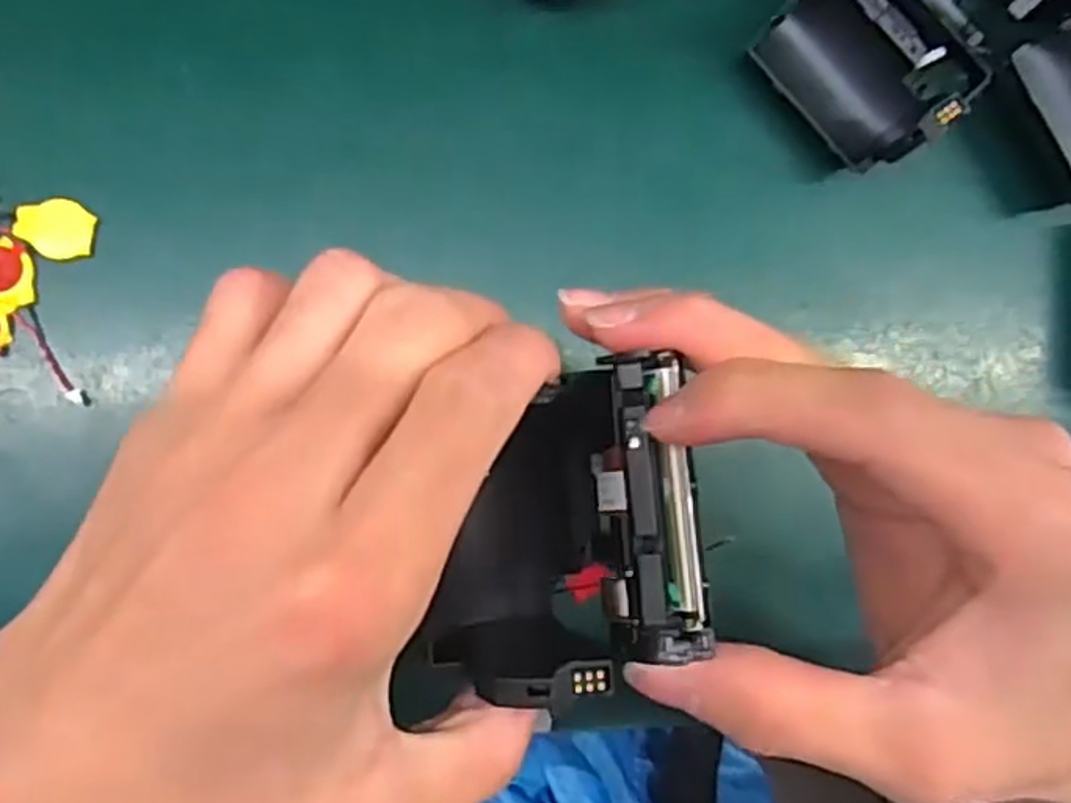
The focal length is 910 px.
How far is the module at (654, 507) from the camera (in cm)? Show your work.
Opposite edges: (629, 353), (663, 664)
Physical size ≈ 7.1 cm
Apparent size = √((663 - 629)² + (664 - 353)²) = 313 px
Depth = focal length · physical size / apparent size = 910 · 7.1 / 313 = 20.6 cm
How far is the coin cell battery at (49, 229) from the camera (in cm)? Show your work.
Opposite edges: (10, 229), (97, 229)
Physical size ≈ 2.9 cm
Apparent size = 97 - 10 = 87 px
Depth = focal length · physical size / apparent size = 910 · 2.9 / 87 = 30.3 cm
